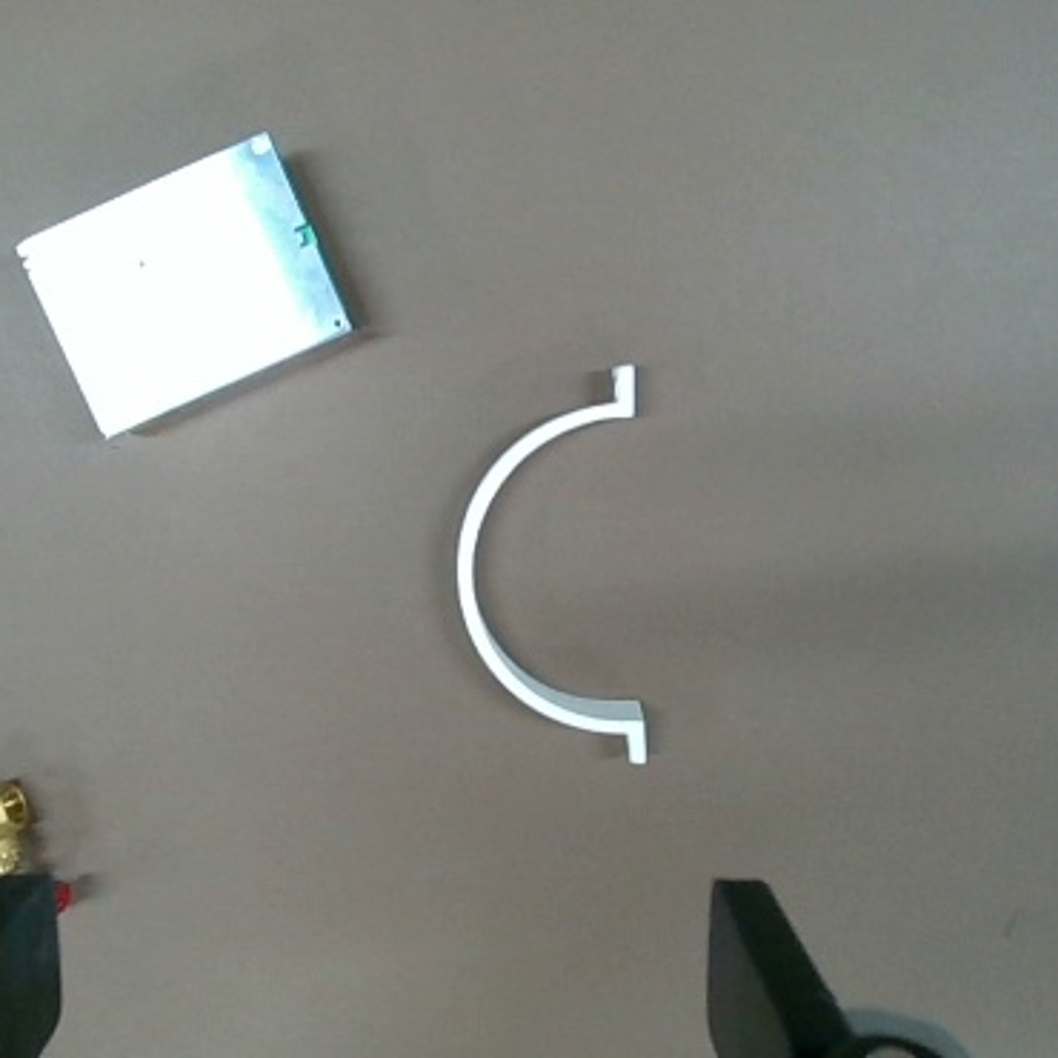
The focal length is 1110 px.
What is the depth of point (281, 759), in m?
0.59
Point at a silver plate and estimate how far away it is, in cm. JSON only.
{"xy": [193, 281], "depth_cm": 51.8}
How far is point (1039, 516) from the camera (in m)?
0.57
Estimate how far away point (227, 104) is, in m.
0.54
